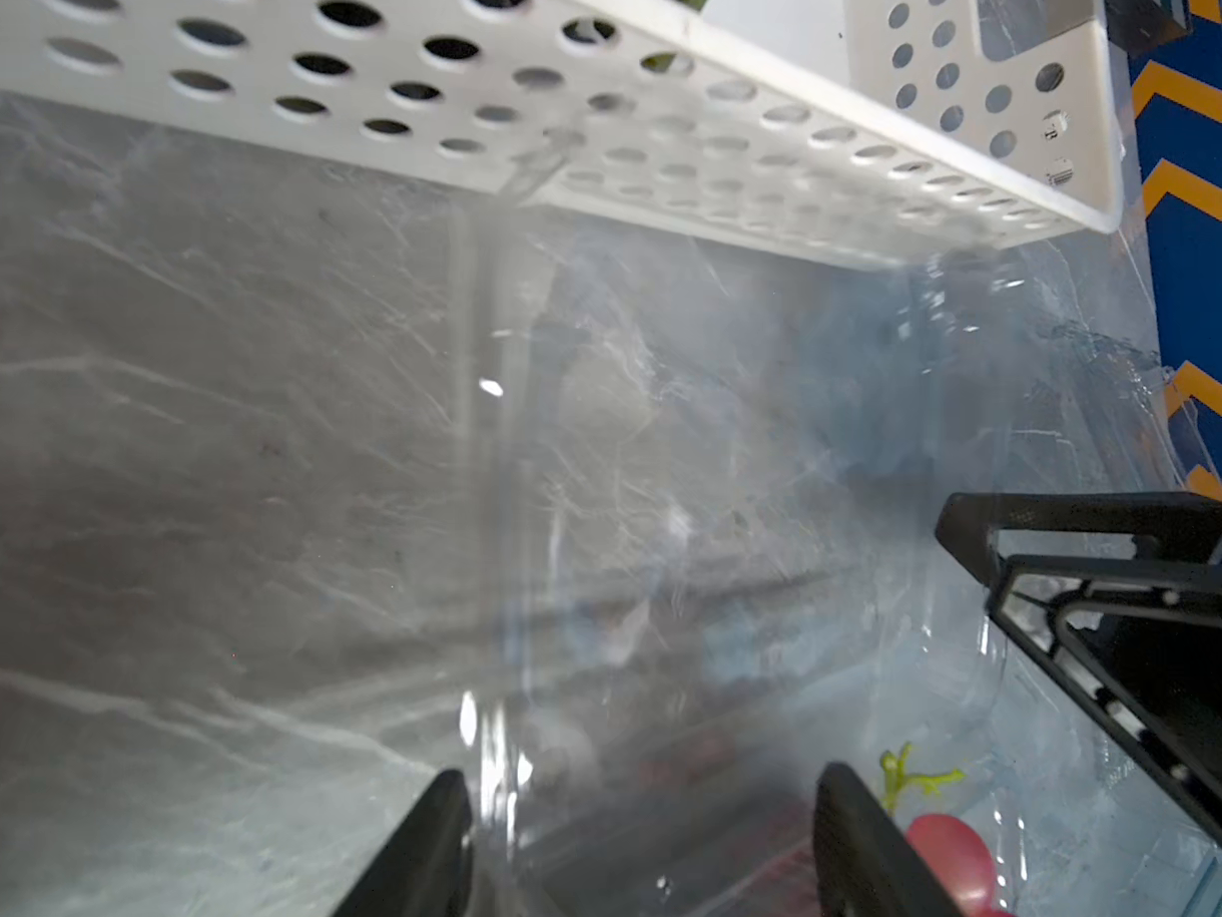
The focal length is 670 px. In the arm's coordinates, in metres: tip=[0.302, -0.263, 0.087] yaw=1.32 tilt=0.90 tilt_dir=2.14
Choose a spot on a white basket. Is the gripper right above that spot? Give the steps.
White basket: pixel (741, 149)
Going straight down, the gripper lands at: (441, 704)
Offset right in the picture ≈ 0.032 m
Offset up in the picture ≈ 0.107 m
Picture right, in the arm's axes = (cos(yaw), sin(yaw)) = (cos(1.32), sin(1.32)) = (0.248, 0.969)
Picture up, in the arm's axes = (-sin(yaw), cos(yaw)) = (-0.969, 0.248)
Move = offset right · picture right + offset up · picture up = 0.032 · (0.248, 0.969) + 0.107 · (-0.969, 0.248) = (-0.096, 0.058) m
Target = tip + move = (0.302, -0.263) + (-0.096, 0.058) = (0.206, -0.205) m
Length of the move = √((-0.096)² + 0.058²) = 0.112 m
Lined up (within 0.02 m)? 0.112 ≥ 0.02, so no
